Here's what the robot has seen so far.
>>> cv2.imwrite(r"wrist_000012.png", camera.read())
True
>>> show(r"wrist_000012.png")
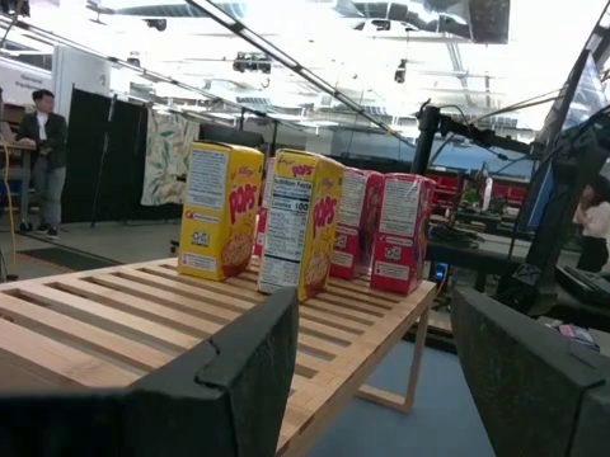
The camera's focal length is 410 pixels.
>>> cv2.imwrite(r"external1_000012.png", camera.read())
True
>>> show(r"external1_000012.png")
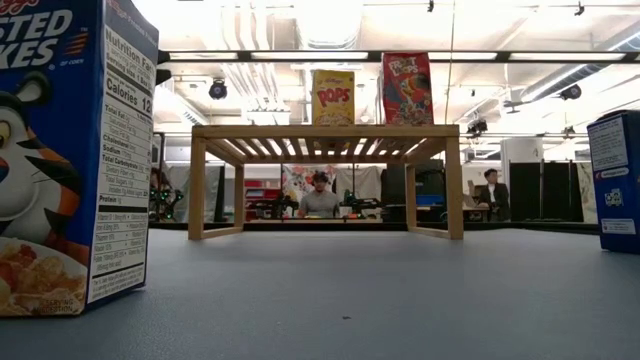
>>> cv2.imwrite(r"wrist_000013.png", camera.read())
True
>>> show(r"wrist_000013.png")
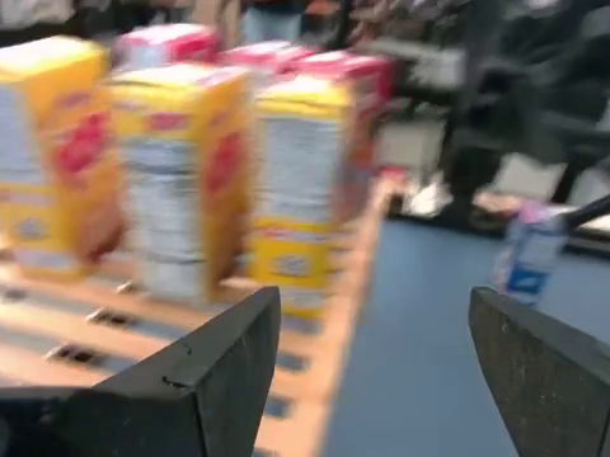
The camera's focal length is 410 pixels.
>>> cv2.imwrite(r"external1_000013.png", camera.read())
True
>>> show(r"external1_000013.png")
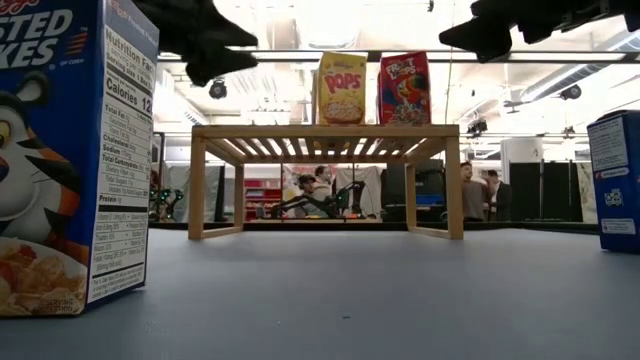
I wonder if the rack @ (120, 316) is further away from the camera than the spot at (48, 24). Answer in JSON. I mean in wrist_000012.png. {"estimate": false}
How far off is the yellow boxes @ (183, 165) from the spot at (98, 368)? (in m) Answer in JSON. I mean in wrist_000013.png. {"estimate_m": 0.11}
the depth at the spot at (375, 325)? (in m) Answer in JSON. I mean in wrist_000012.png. {"estimate_m": 0.32}
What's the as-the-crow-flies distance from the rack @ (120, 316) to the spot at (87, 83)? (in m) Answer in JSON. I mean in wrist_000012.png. {"estimate_m": 5.54}
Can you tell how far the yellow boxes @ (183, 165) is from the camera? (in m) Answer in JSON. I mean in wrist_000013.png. {"estimate_m": 0.19}
